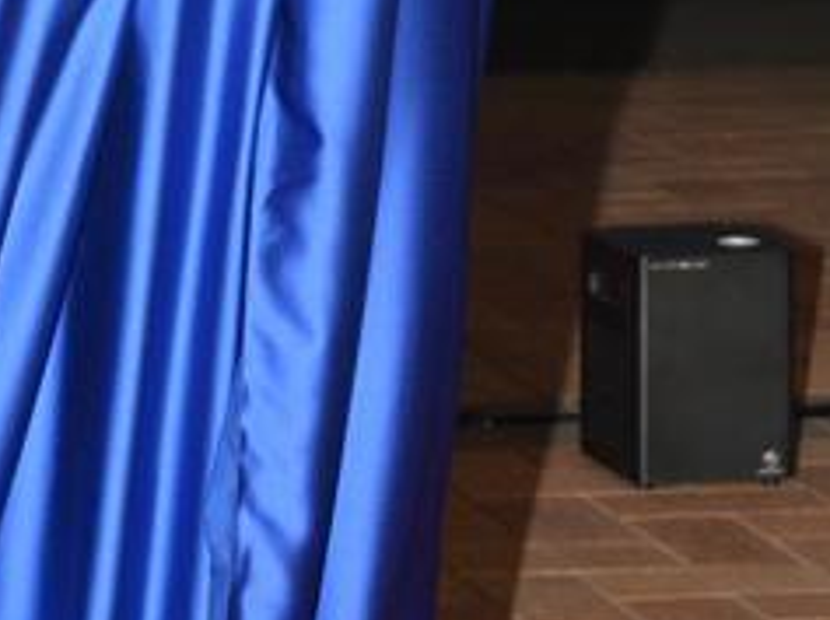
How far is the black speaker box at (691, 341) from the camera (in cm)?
620.3
